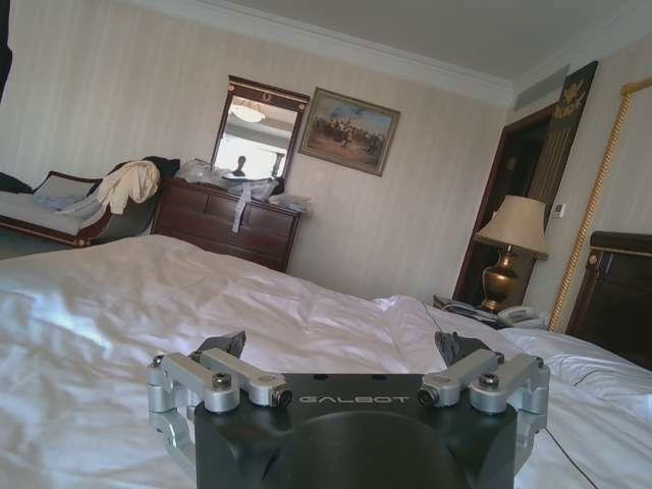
farther of the surface at column 72, row 275 and the surface at column 454, row 221 = surface at column 454, row 221
measured depth of the surface at column 395, row 323 (m) = 1.40
sensor-to-surface at column 149, row 254 distance (m) = 1.45
which nearer the surface at column 120, row 15 vs the surface at column 606, row 290 = surface at column 606, row 290
the surface at column 515, row 176 distance to camera (m) = 3.59
distance from the surface at column 149, row 254 to the surface at column 606, row 290 (m) = 1.99
